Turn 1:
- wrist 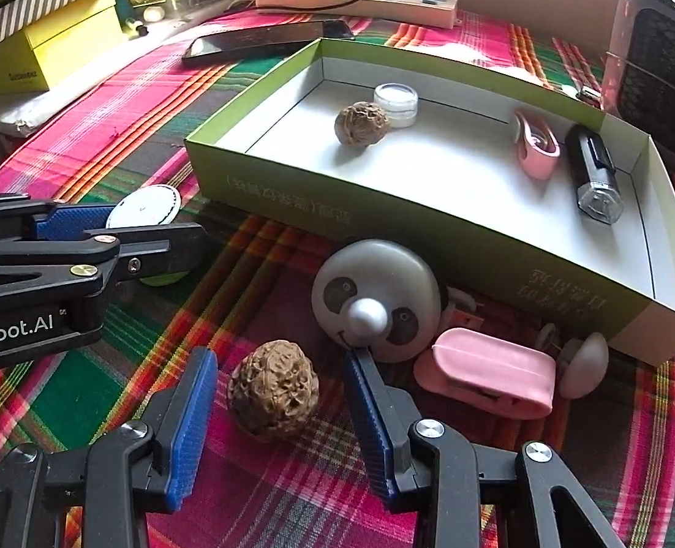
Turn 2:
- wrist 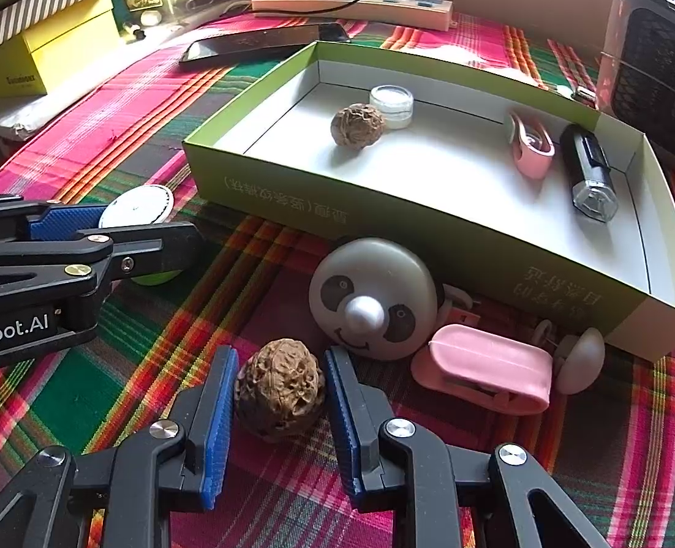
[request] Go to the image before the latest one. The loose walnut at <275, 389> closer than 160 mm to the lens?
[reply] Yes.
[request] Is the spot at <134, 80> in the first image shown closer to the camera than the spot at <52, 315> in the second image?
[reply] No.
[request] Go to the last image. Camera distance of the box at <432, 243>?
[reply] Around 137 mm.
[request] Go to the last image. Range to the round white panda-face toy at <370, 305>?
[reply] Around 120 mm.
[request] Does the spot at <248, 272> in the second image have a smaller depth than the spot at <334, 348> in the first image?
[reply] No.
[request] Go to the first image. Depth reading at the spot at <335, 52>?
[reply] Around 233 mm.
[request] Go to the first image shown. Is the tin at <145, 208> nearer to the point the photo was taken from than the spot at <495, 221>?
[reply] Yes.
